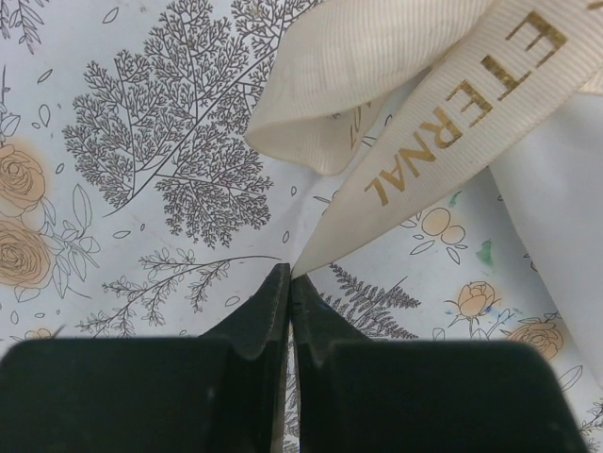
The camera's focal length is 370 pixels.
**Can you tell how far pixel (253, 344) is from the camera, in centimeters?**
7.3 centimeters, roughly.

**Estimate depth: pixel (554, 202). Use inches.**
About 4.8 inches from the camera.

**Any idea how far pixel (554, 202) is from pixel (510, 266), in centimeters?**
4.6 centimeters or so.

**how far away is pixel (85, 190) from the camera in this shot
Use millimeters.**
Pixel (85, 190) sits about 160 millimeters away.

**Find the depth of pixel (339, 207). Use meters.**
Maybe 0.116 meters.

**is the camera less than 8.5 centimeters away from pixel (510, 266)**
no

